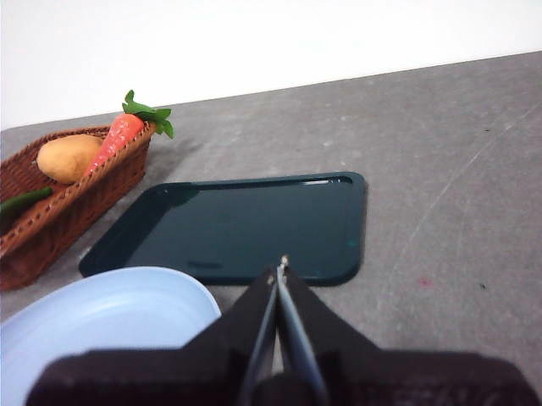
Q1. In the eye-in-hand camera, how far vertically is the blue plate at (102, 321) from the gripper's approach line?
A1. Down by 13.0 centimeters

Q2. how far is the blue plate at (102, 321) in front of gripper along the direction its pointing
A2. 13.9 centimeters

Q3. Side offset from my fingertips to the blue plate at (102, 321)?
A3. Left by 14.1 centimeters

